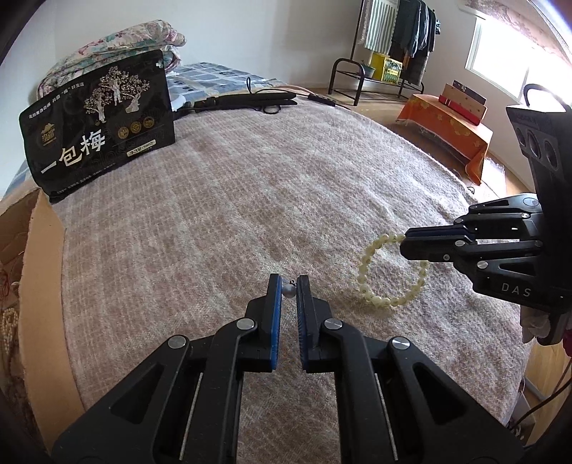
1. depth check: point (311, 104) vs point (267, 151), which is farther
That's point (311, 104).
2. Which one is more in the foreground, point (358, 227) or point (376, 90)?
It's point (358, 227).
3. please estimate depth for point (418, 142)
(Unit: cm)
About 125.3 cm from the camera.
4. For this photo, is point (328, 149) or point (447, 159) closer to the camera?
Point (328, 149).
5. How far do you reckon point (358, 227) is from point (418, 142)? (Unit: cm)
Roughly 145.9 cm.
